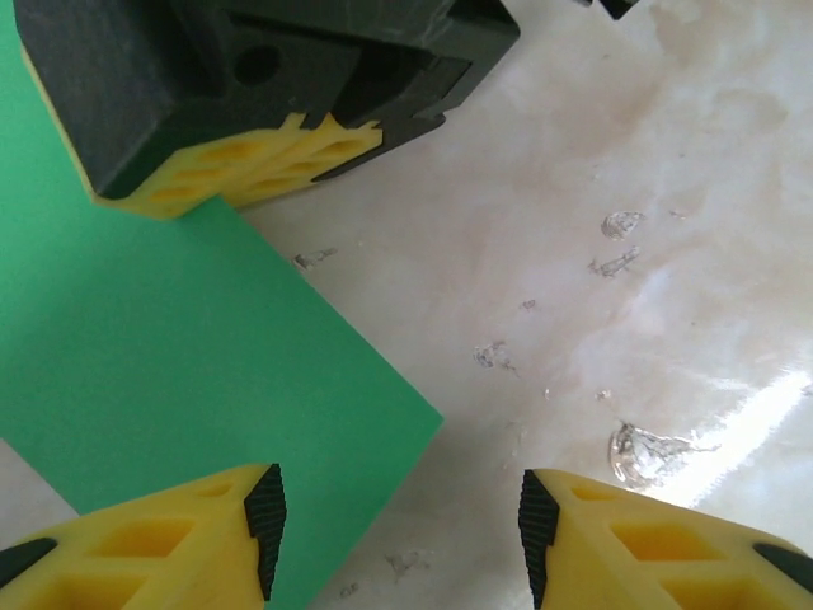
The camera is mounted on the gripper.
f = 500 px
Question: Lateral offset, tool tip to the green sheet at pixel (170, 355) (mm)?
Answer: left by 58 millimetres

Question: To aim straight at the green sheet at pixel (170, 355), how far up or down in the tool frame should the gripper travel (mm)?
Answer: up by 7 millimetres

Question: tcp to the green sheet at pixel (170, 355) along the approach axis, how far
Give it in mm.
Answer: around 38 millimetres

